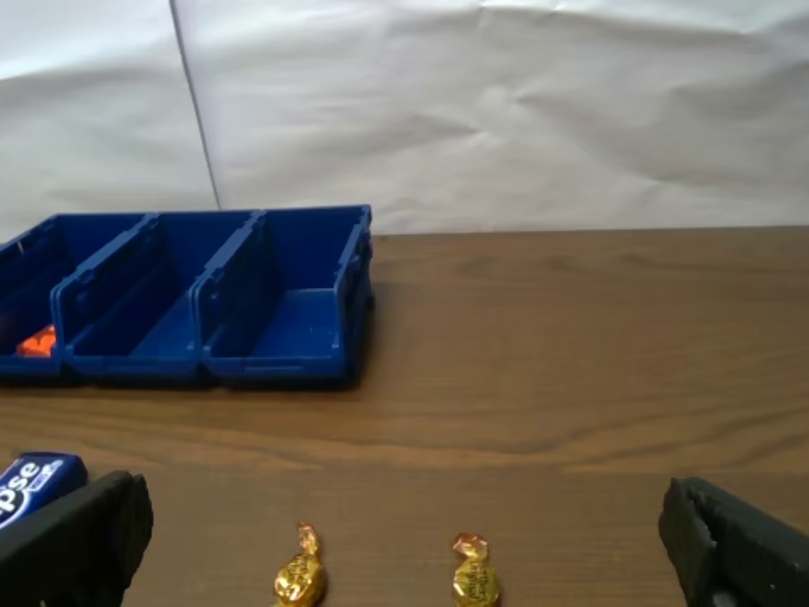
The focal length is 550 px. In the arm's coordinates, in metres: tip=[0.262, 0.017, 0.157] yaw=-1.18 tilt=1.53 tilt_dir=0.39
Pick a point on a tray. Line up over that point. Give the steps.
Tray: pixel (289, 312)
Spot straight below the gripper: below the image
Error right in the image ~ -0.122 m
Error up in the image ~ 0.338 m
Image right, in the arm's axes = (cos(yaw), sin(yaw)) = (cos(-1.18), sin(-1.18)) = (0.381, -0.925)
Image up, in the arm's axes = (-sin(yaw), cos(yaw)) = (0.925, 0.381)
Move = error right * image right + error up * image up = -0.122 * (0.381, -0.925) + 0.338 * (0.925, 0.381) = (0.266, 0.242) m
New position = tip + move = (0.262, 0.017) + (0.266, 0.242) = (0.528, 0.259) m
Distance to move = sqrt(0.266**2 + 0.242**2) = 0.360 m
Lined up before moving (within 0.02 m)? 0.360 >= 0.02, so no
